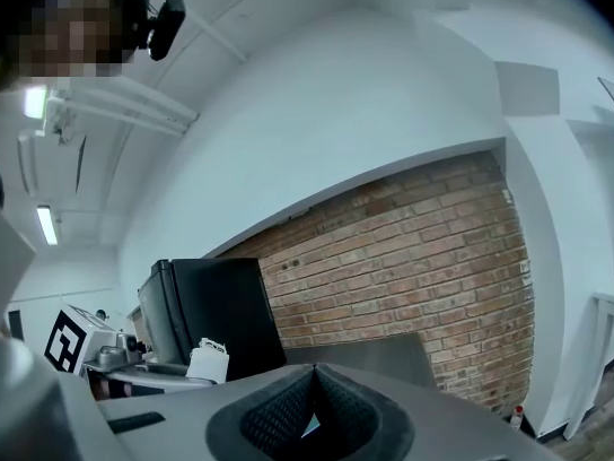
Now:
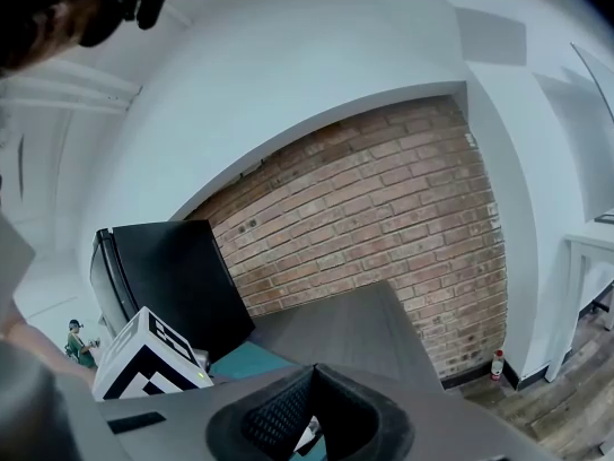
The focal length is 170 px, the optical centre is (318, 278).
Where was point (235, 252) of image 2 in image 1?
[275, 286]
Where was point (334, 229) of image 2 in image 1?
[372, 279]
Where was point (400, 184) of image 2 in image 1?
[437, 241]
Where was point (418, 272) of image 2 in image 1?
[448, 327]
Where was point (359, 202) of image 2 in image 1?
[397, 256]
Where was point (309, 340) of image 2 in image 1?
hidden
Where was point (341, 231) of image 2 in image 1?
[378, 281]
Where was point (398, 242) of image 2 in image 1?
[432, 296]
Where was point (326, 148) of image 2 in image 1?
[371, 201]
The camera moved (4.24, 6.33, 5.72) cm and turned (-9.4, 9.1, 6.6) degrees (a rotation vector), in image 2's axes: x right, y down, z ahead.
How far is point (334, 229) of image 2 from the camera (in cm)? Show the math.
Match in image 1: (372, 279)
Lens distortion: small
Without the rotation = (372, 279) rotated by (9.4, -9.1, -6.6) degrees = (342, 247)
Parallax in y = 247 - 229 = 18 px
Pixels from centre = 247 - 278 = -31 px
Depth = (focal length * move down - pixels from centre * move ahead) / parallax = (170 * 6.33 - (-31) * 5.72) / 18 = (1076.1 - (-177.32)) / 18 = 1253.42 / 18 = 69.6 cm
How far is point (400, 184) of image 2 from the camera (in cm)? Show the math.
Match in image 1: (437, 241)
Lens distortion: too large to triangulate
Estimated depth: about 58.3 cm
